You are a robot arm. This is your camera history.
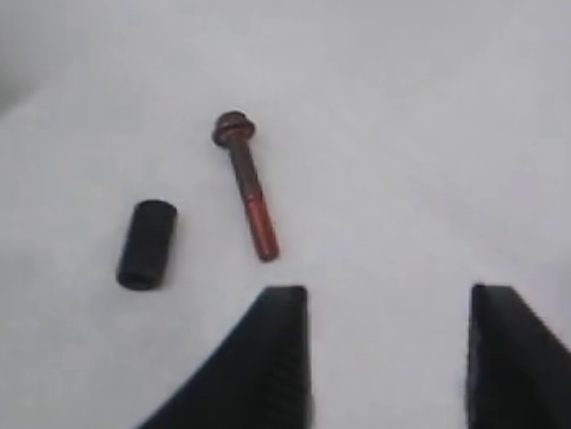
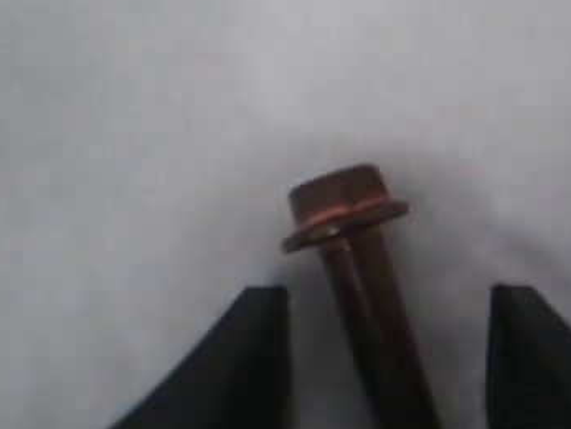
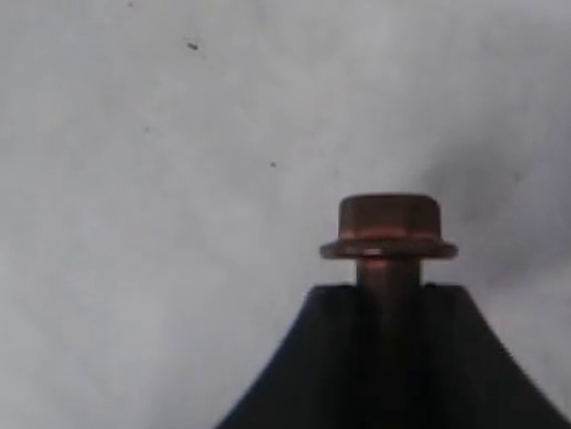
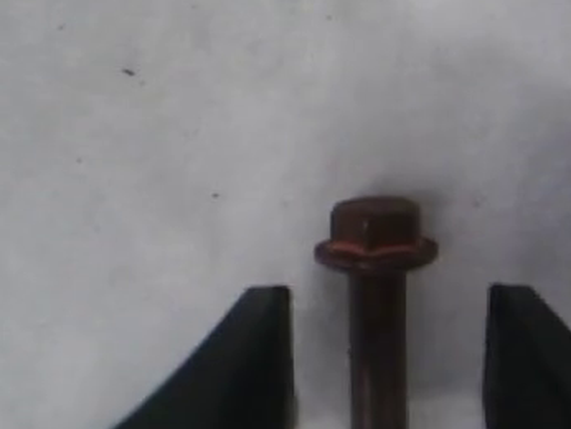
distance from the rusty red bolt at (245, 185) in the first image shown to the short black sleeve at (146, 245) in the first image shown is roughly 47 mm
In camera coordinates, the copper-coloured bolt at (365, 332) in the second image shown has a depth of 123 mm.
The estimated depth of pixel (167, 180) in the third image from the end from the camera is 140 mm.
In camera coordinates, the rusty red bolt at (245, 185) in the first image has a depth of 343 mm.
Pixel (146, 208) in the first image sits 332 mm from the camera.
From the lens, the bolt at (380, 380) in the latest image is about 135 mm away.
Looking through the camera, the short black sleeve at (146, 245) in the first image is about 323 mm away.
